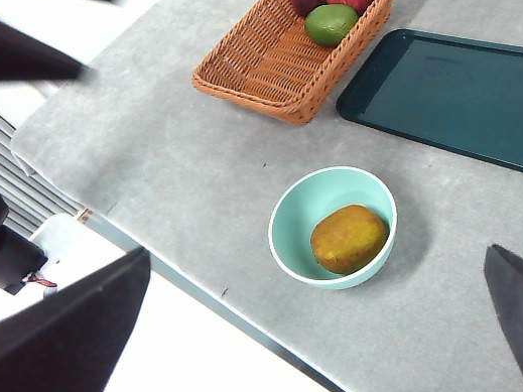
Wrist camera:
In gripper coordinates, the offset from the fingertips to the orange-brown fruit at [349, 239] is 1.1in right, 5.8in down and 9.6in forward.
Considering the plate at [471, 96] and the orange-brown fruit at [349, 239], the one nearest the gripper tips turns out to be the orange-brown fruit.
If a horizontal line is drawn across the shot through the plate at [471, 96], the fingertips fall below it.
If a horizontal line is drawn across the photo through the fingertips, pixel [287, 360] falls below it.
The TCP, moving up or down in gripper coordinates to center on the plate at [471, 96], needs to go 2.2in down.
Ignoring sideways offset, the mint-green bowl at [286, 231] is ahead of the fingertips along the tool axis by 10.9in.
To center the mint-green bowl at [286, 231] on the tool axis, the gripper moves 1.2in left and 6.3in down.
